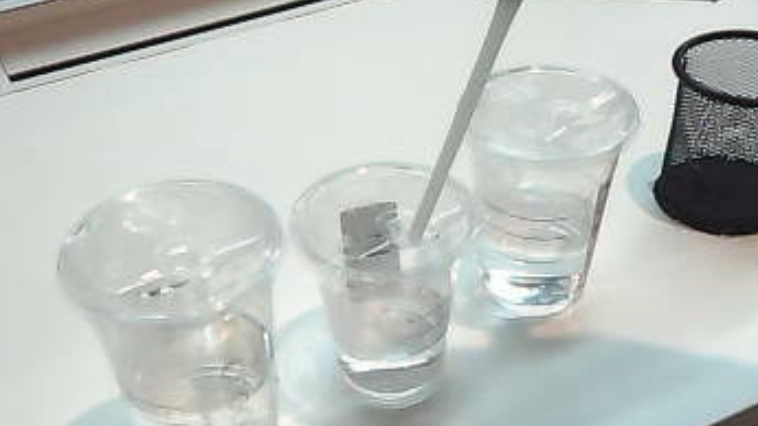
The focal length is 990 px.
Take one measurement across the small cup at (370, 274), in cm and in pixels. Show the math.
Physical size ≈ 11.8 cm
Endpoints: (347, 381), (394, 164)
Apparent size = √((394 - 347)² + (381 - 164)²) = 222 px
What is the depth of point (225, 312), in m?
0.405
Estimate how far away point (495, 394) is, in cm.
54.5
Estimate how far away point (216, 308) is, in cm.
39.9
